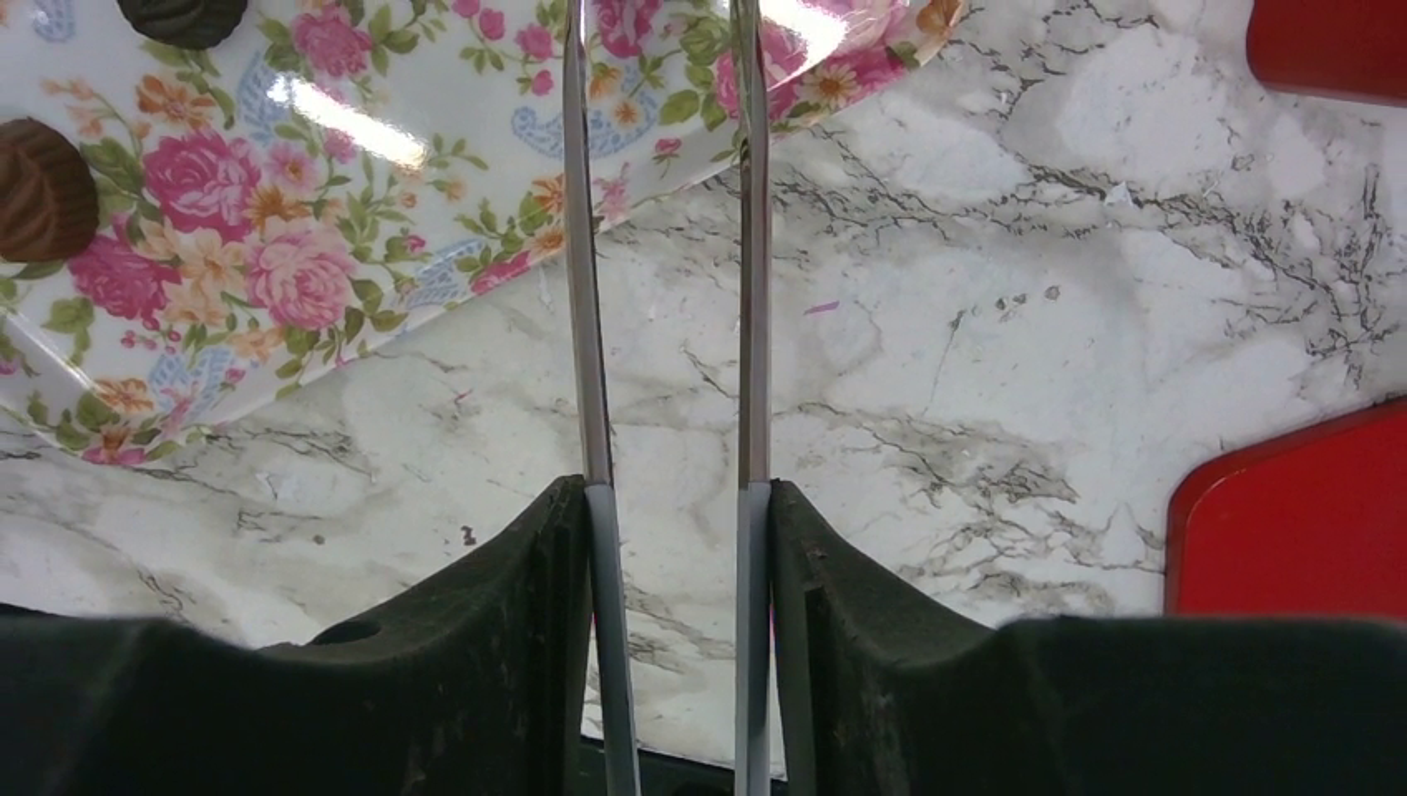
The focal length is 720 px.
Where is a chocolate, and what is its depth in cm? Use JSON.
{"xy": [45, 178], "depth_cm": 17.9}
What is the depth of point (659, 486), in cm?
27.3
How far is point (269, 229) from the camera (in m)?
0.205
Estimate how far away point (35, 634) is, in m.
0.034
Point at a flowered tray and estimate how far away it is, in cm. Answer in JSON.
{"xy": [324, 158], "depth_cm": 19.8}
